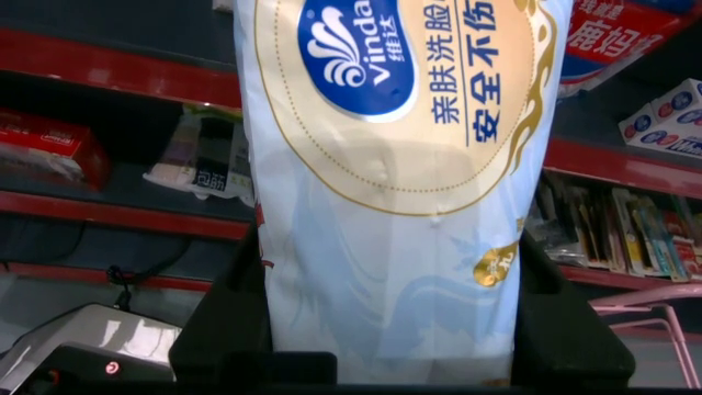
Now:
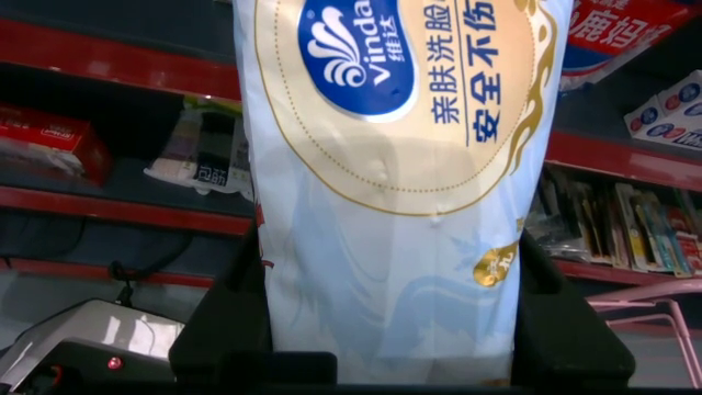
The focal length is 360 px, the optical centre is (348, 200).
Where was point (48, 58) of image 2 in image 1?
[48, 66]
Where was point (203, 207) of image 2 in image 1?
[202, 212]
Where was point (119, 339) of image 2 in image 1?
[116, 343]
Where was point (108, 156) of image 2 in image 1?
[107, 161]
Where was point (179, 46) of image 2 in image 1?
[178, 54]
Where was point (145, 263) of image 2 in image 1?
[143, 268]
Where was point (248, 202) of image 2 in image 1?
[247, 207]
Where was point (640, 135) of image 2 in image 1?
[634, 142]
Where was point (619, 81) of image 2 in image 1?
[613, 89]
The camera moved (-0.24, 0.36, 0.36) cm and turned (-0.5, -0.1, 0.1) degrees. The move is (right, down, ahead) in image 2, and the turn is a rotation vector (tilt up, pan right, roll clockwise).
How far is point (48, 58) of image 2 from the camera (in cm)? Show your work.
In image 1: (48, 66)
Lens distortion: small
Without the rotation = (48, 66) rotated by (0.5, 0.1, -0.1) degrees = (48, 63)
Shift in y = 63 − 58 = 5 px, too small to triangulate
Depth by eye ≈ 34.6 cm
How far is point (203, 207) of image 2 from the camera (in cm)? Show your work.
In image 1: (202, 212)
Lens distortion: small
Without the rotation = (202, 212) rotated by (0.5, 0.1, -0.1) degrees = (203, 209)
Shift in y = 209 − 207 = 2 px, too small to triangulate
Depth by eye ≈ 71.8 cm
